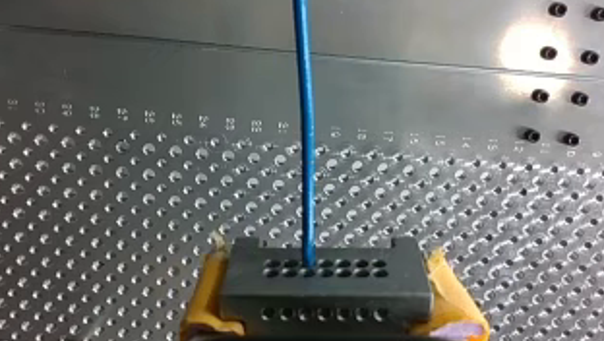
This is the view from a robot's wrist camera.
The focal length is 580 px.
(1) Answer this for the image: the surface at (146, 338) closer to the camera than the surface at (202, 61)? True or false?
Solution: false
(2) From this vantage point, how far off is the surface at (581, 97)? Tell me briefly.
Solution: Approximately 42.9cm.
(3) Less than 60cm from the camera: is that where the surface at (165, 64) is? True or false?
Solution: true
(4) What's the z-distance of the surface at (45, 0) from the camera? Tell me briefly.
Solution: It's about 41.9cm away.
